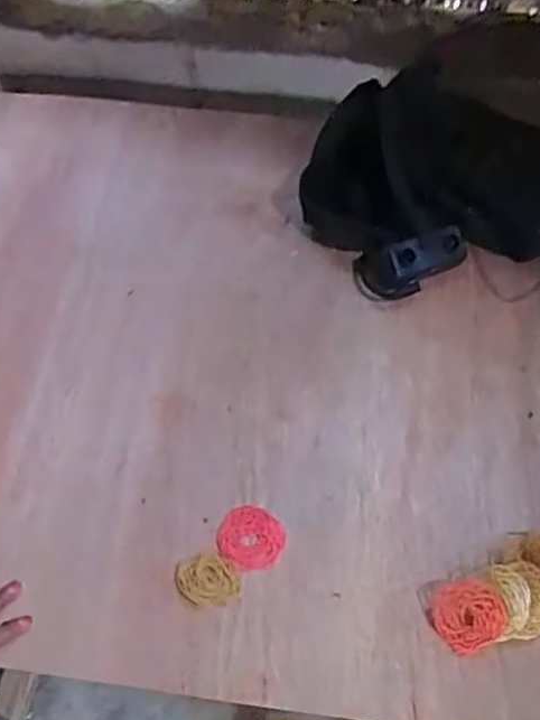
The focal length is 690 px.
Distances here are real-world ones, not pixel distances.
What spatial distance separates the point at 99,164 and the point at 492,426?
64.4cm

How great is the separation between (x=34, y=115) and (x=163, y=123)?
0.648 ft

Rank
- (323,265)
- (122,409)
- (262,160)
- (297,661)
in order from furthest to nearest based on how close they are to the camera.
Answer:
(262,160), (323,265), (122,409), (297,661)

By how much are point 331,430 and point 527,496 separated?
21.1 cm

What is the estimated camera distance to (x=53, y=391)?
780 mm

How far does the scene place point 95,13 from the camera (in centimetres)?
117.0

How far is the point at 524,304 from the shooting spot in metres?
0.83

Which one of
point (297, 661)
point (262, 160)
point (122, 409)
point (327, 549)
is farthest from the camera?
point (262, 160)

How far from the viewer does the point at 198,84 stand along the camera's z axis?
1146 millimetres

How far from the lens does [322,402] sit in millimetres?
763

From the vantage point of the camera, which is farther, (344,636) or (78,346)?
(78,346)

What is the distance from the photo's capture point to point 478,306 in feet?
2.76

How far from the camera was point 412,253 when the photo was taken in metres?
0.84

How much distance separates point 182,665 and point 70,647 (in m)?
0.11

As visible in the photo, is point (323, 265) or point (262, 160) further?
point (262, 160)

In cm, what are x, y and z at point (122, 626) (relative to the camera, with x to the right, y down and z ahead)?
(-14.1, 25.6, 62.0)

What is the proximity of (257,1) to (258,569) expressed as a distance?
882 millimetres

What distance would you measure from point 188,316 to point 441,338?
29.2 centimetres

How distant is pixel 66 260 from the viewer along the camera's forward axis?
0.93 metres

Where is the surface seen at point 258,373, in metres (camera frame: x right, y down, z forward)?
(-0.013, 0.021, 0.785)

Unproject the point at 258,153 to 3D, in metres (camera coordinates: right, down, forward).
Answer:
(-0.017, -0.259, 0.997)

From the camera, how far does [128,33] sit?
46.42 inches

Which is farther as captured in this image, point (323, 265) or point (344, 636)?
point (323, 265)
